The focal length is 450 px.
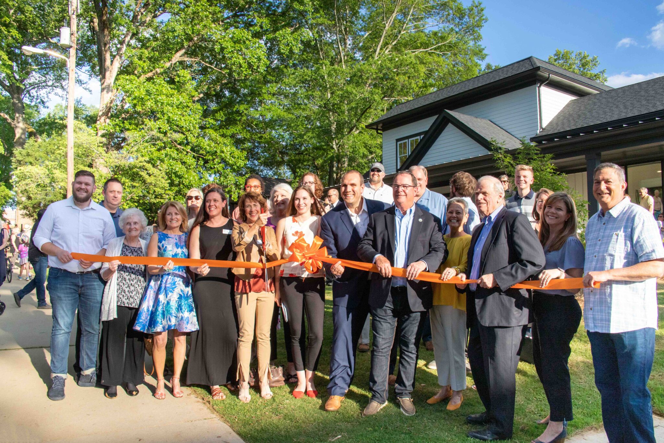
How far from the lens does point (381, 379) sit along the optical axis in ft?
13.7

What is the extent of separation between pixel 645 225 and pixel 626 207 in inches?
7.2

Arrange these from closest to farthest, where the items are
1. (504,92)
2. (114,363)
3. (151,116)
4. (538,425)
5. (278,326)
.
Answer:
1. (538,425)
2. (114,363)
3. (278,326)
4. (504,92)
5. (151,116)

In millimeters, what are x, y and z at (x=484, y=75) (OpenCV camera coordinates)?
(6663, -6387, 19438)

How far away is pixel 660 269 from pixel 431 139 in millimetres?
16763

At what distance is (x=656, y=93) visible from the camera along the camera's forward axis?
13.7 meters

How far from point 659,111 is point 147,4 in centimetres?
2303

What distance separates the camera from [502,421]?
3.58m

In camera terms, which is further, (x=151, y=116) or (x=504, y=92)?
(x=151, y=116)

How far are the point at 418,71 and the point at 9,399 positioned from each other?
25561 millimetres

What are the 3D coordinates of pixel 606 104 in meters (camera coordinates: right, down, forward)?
(9.40, -4.02, 15.23)

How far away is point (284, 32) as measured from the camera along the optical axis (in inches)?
924

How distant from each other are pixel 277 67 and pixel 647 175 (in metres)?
19.9

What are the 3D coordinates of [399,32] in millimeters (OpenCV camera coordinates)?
(4727, -13154, 30969)

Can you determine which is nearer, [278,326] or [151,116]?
[278,326]

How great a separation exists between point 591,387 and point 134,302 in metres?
4.93

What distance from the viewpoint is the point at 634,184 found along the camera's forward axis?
48.5ft

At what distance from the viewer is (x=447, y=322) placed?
14.4 feet

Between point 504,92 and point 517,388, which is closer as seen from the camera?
point 517,388

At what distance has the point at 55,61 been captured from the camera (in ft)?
102

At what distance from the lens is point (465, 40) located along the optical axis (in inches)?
1256

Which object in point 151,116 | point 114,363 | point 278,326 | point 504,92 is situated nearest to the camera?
point 114,363

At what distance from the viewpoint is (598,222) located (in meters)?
3.29
